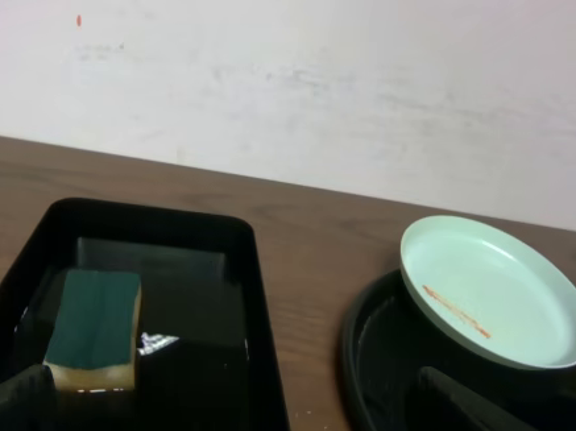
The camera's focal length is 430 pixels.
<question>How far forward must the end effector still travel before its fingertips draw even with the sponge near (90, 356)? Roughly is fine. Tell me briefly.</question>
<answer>About 5 in, forward only.</answer>
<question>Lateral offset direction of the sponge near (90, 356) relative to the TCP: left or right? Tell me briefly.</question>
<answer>Left!</answer>
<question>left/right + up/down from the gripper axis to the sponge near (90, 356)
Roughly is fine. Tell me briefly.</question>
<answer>Move 3 in to the left and 4 in down.</answer>
